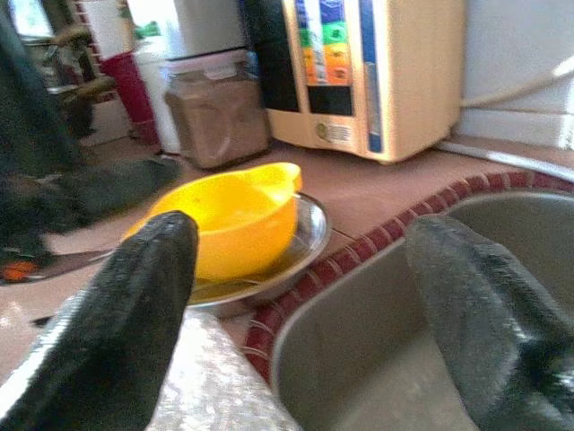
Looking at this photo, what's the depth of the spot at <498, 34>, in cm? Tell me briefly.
The estimated depth of the spot at <498, 34> from the camera is 38.3 centimetres.
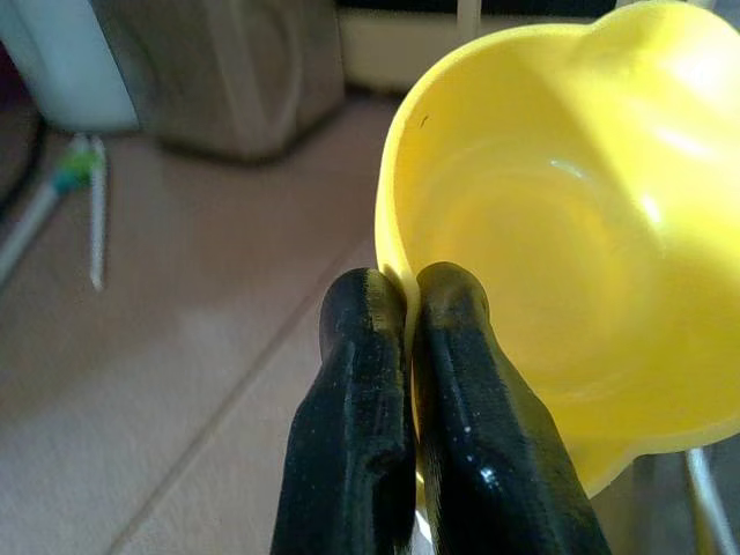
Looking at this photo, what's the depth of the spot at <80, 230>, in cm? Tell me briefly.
The estimated depth of the spot at <80, 230> from the camera is 25.1 centimetres.
